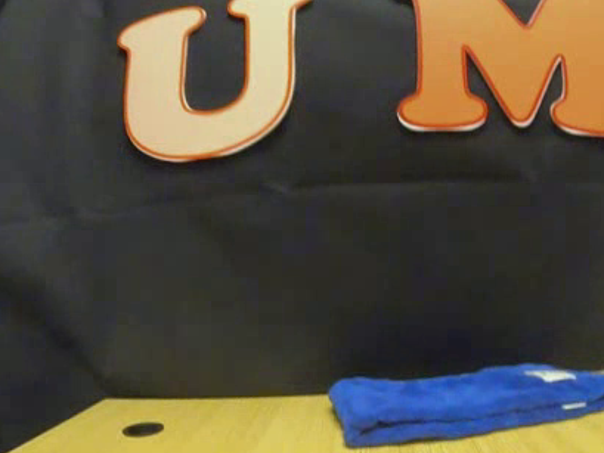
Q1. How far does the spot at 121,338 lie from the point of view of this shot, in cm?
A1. 66.5 centimetres

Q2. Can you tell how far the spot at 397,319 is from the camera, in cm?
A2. 59.7 centimetres

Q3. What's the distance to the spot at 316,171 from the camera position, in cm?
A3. 61.9 centimetres

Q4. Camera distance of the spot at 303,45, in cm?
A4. 63.1 centimetres

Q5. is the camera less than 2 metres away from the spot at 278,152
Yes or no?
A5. Yes

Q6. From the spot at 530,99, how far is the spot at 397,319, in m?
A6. 0.382 metres

